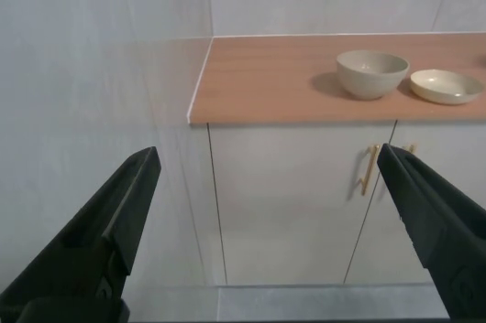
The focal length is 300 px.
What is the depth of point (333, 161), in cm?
65.9
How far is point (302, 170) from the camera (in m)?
0.67
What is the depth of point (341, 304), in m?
1.03
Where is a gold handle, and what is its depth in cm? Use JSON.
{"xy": [362, 181], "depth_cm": 70.4}
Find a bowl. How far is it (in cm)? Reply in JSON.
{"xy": [362, 80], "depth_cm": 56.3}
